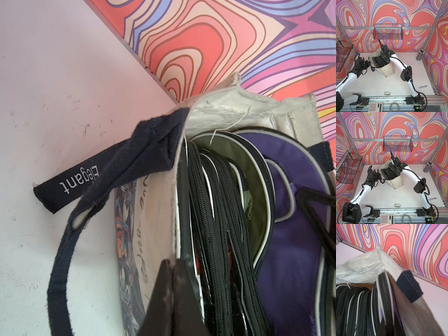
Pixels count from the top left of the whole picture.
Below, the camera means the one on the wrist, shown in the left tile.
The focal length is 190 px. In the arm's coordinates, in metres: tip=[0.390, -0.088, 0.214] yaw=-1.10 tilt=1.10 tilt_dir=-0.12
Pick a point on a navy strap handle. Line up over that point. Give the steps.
Navy strap handle: at (80, 183)
Where the gripper would land: (45, 256)
Gap right in the image ≈ 0.013 m
Gap up in the image ≈ 0.078 m
Image right, in the arm's axes = (cos(yaw), sin(yaw)) = (cos(-1.10), sin(-1.10)) = (0.454, -0.891)
Image up, in the arm's axes = (-sin(yaw), cos(yaw)) = (0.891, 0.454)
Move = gap right * image right + gap up * image up = 0.013 * (0.454, -0.891) + 0.078 * (0.891, 0.454) = (0.075, 0.024) m
Target = tip + move = (0.390, -0.088) + (0.075, 0.024) = (0.465, -0.064) m
Length of the move = sqrt(0.075^2 + 0.024^2) = 0.079 m
Lined up before the move (within 0.02 m)? 0.079 >= 0.02, so no
